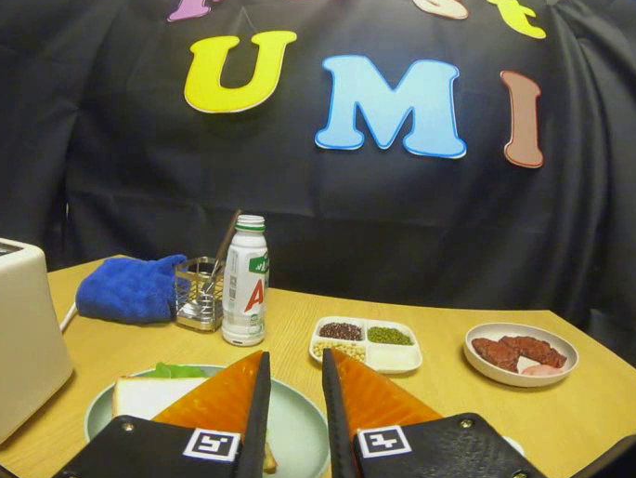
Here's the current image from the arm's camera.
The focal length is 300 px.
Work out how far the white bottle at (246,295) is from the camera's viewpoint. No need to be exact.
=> About 40 centimeters
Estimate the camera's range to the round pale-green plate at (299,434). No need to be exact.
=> About 22 centimeters
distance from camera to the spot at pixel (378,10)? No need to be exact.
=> About 64 centimeters
